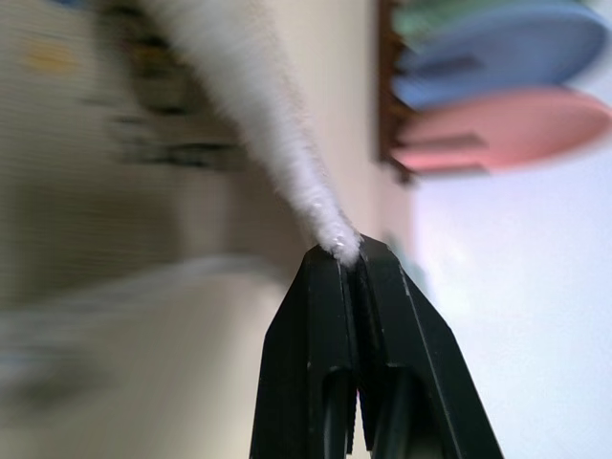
(1) Which is further off, the point at [405, 148] or the point at [415, 288]?
Solution: point at [405, 148]
(2) Kindly provide the distance between the point at [384, 312] and the point at [358, 280]. Give it in mm. Leave out the unit.
Solution: 12
(3) Please verify whether the lens is less than 800 mm from the point at [369, 138].
Solution: yes
(4) Can you estimate how far the point at [419, 305] is from the point at [369, 138]? Give it in mm. Leave out the unit.
Solution: 327
(5) How far would I have to move to get from the point at [415, 288] to the point at [405, 148] in a straight line? Give it in mm. Leave out the unit.
Solution: 351
(6) What distance is the point at [419, 305] from the camera at? Give it in mm. Leave out the unit.
Solution: 66
